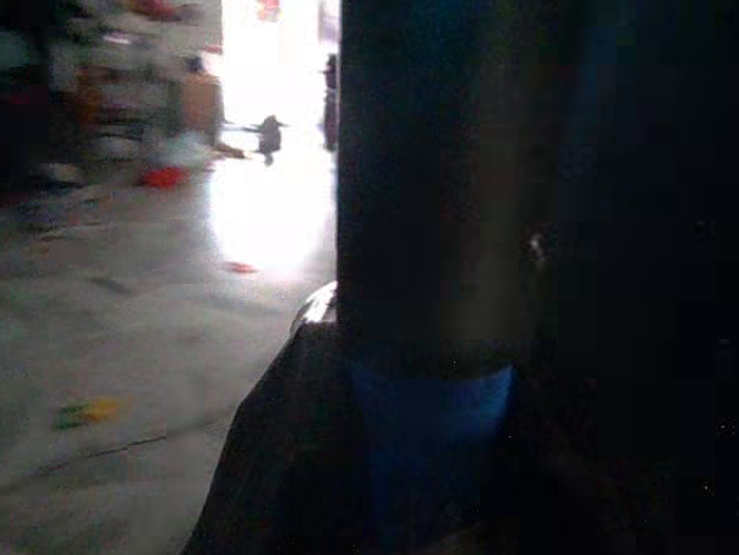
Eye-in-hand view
**Question:** What's the depth of the spot at pixel (477, 452) in this frame in m?
**Answer:** 0.07

**Question:** What's the depth of the spot at pixel (523, 466) in this frame in m?
**Answer:** 0.06

**Question:** What's the depth of the spot at pixel (483, 473) in this frame in m?
**Answer:** 0.07

**Question:** What's the depth of the spot at pixel (551, 449) in this frame in m?
**Answer:** 0.06

**Question:** What's the depth of the spot at pixel (403, 403) in this frame in m?
**Answer:** 0.06

